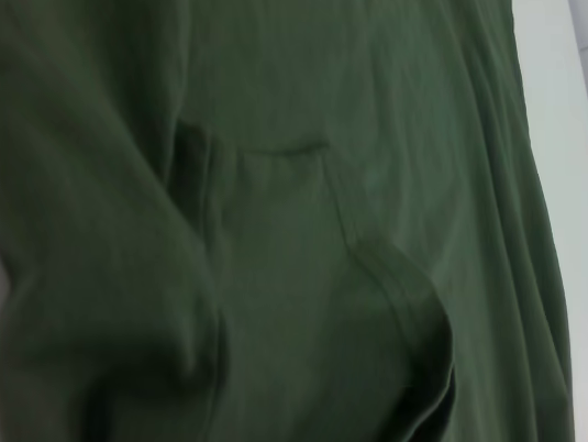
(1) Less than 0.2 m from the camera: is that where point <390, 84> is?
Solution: No
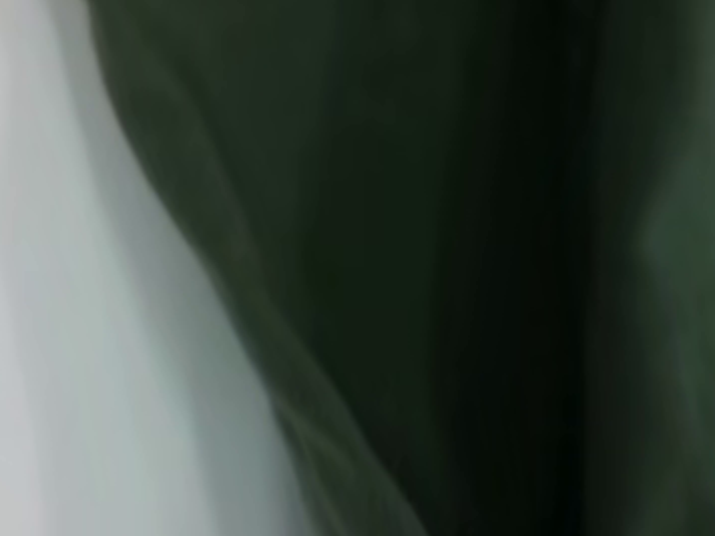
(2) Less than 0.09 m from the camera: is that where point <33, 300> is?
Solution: No
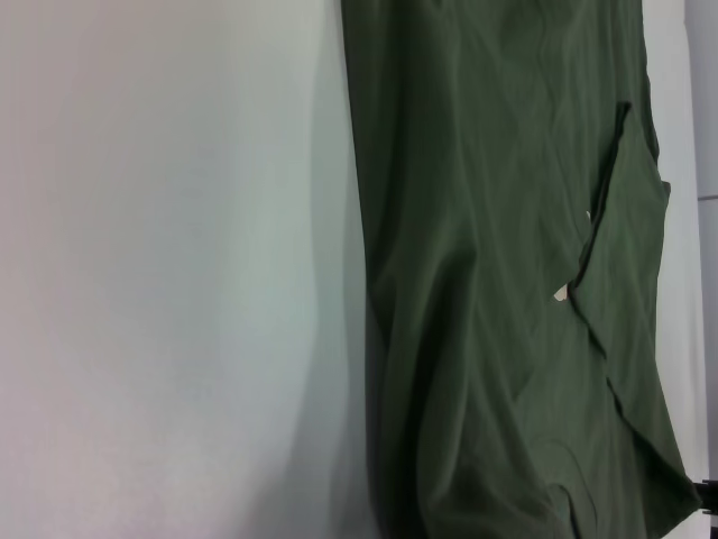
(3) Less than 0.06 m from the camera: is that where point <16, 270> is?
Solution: No
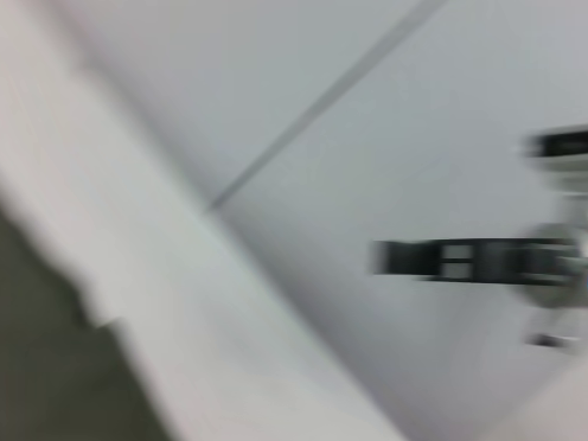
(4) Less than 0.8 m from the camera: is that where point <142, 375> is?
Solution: Yes
